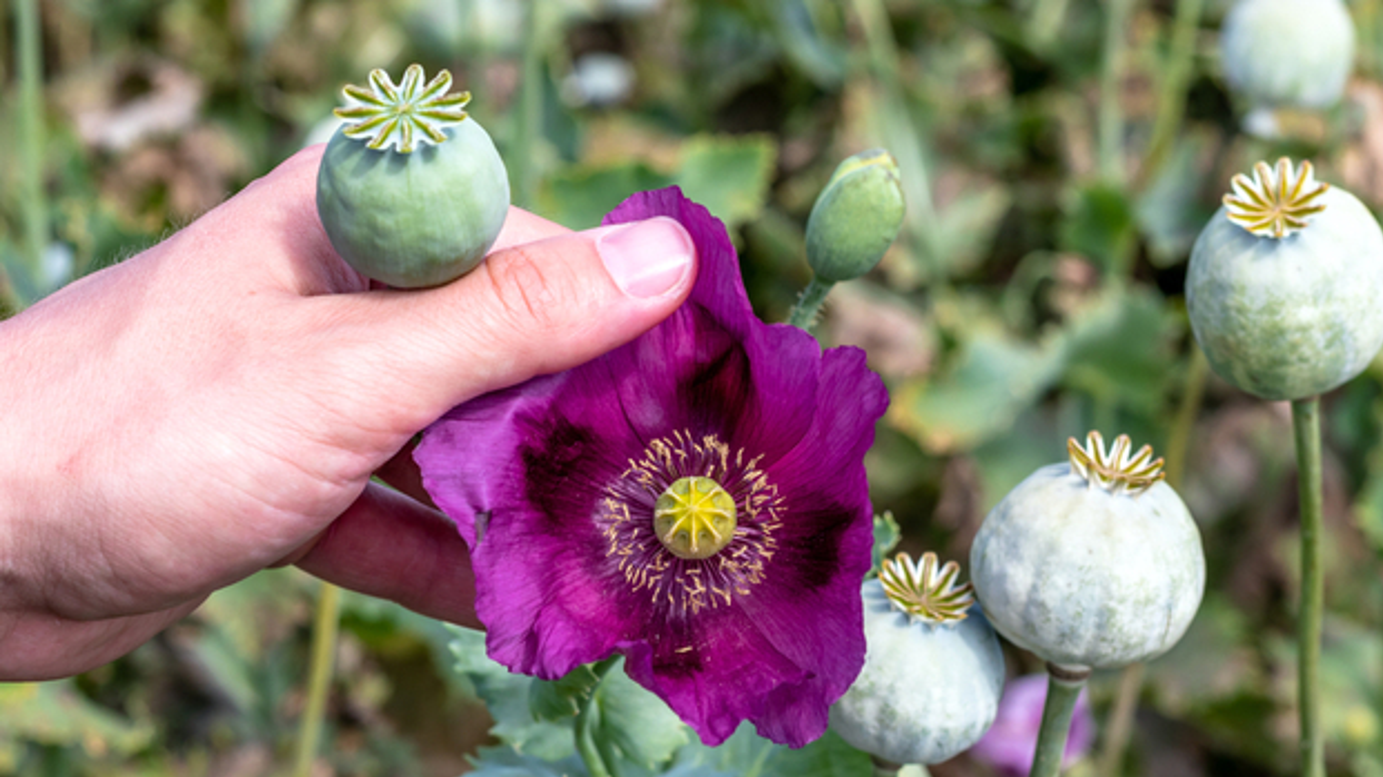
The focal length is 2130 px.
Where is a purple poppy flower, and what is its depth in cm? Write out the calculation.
Position in the image: (675, 508)
Edges: (604, 219), (791, 744)
Apparent size = √((791 - 604)² + (744 - 219)²) = 557 px
Real size ≈ 10.0 cm
Depth = focal length × real size / apparent size = 2130 × 10.0 / 557 = 38.2 cm
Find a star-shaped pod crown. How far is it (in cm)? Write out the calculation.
Position in the image: (401, 110)
Edges: (337, 114), (468, 101)
Apparent size = √((468 - 337)² + (114 - 101)²) = 132 px
Real size ≈ 2.2 cm
Depth = focal length × real size / apparent size = 2130 × 2.2 / 132 = 35.5 cm
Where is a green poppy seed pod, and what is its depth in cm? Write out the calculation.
Position in the image: (1290, 286)
Edges: (1290, 161), (1290, 399)
Apparent size = 399 - 161 = 238 px
Real size ≈ 4.2 cm
Depth = focal length × real size / apparent size = 2130 × 4.2 / 238 = 37.6 cm
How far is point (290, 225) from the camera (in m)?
0.409
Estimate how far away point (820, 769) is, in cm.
43.5
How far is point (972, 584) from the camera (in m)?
0.376
